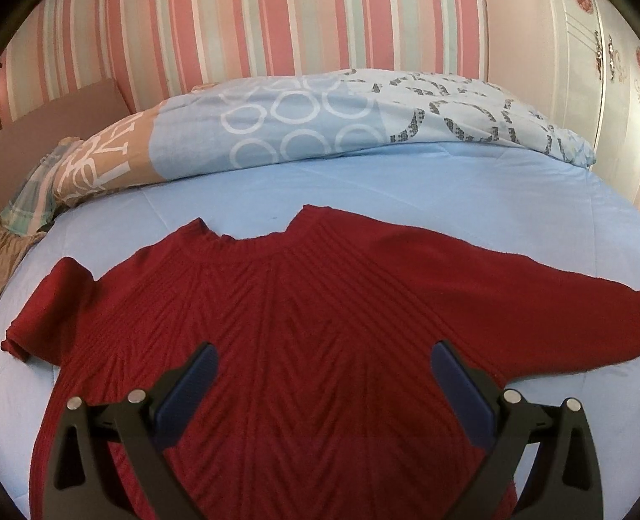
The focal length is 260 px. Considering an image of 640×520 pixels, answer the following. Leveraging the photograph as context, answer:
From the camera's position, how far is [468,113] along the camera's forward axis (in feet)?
1.363

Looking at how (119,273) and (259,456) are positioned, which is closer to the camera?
(259,456)

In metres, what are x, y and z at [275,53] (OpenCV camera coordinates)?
(-0.236, -1.089, 1.027)

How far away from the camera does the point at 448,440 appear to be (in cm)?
11.2

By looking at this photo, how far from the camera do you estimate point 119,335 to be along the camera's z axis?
18.8 cm

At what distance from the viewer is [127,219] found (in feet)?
1.306

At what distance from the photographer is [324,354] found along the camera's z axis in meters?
0.170

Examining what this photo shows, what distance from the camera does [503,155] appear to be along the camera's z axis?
418 mm

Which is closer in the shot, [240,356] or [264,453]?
[264,453]

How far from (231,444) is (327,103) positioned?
20.20 inches

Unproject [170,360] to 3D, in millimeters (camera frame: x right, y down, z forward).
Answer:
(-120, 79, 170)

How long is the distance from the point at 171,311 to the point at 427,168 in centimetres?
42.8

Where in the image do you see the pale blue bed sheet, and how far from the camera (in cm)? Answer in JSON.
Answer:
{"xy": [407, 192], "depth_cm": 34.3}

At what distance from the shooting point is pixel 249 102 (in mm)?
440

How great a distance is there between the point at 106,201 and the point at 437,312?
77.8 cm

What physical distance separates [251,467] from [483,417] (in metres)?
0.129

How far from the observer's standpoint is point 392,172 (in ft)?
1.302
